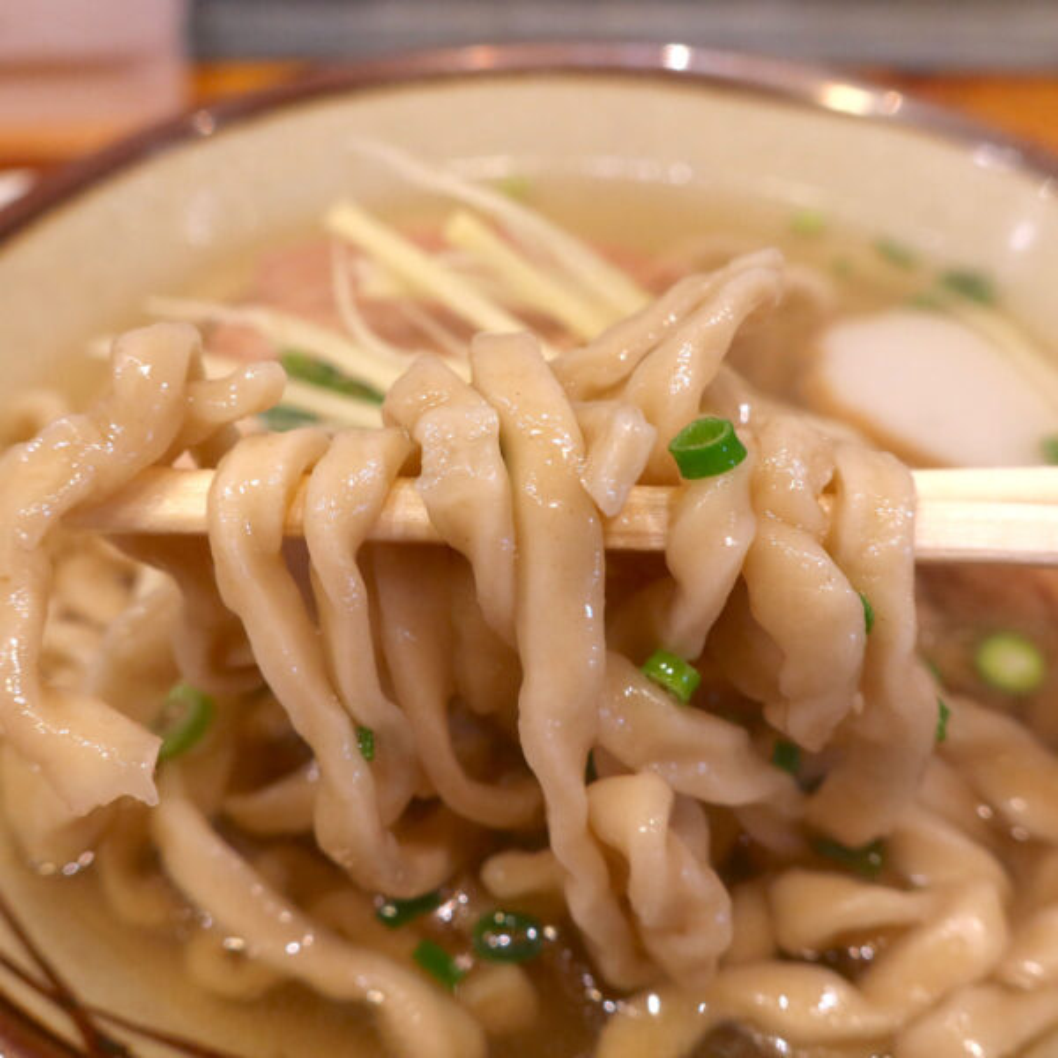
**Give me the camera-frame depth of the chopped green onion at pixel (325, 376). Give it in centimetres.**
23.9

